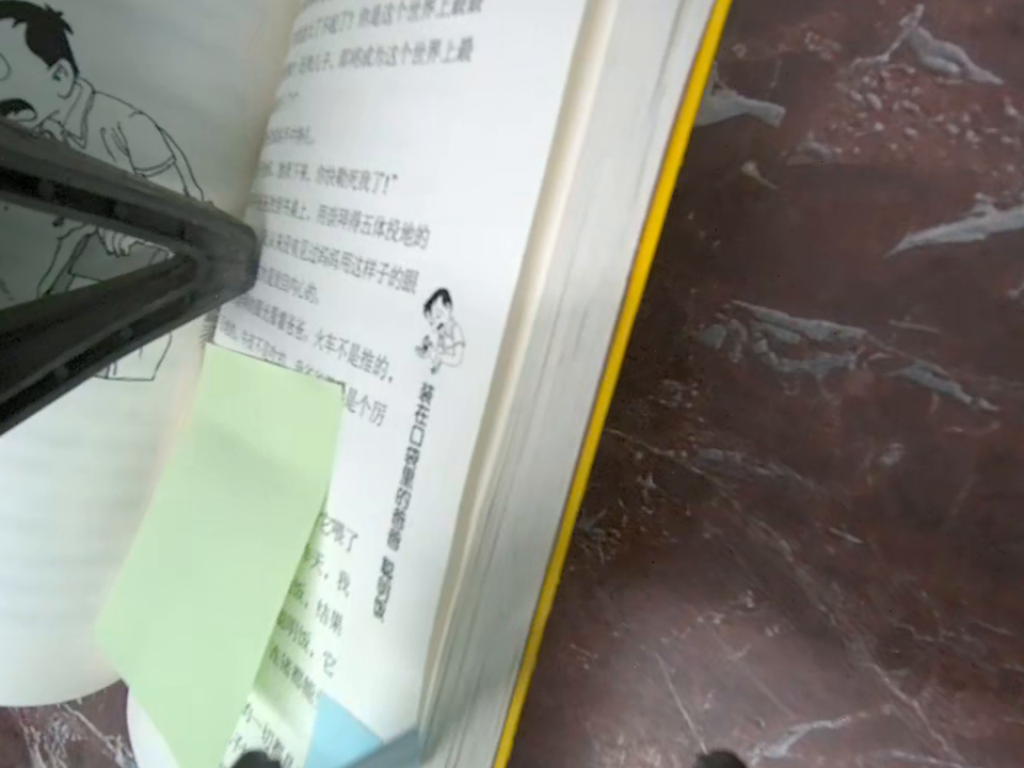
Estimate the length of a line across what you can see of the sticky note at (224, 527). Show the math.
True size ≈ 8.8 cm
Edge pixels: (150, 718), (286, 369)
Apparent size = √((286 − 150)² + (718 − 369)²) = 375 px
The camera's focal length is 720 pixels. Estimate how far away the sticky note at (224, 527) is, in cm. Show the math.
Depth = focal length × true size / apparent size = 720 × 8.8 / 375 = 16.9 cm
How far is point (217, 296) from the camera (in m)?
0.170
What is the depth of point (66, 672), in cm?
20.3
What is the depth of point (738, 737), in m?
0.161
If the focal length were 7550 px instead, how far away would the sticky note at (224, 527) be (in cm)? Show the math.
Depth = focal length × true size / apparent size = 7550 × 8.8 / 375 = 177.2 cm
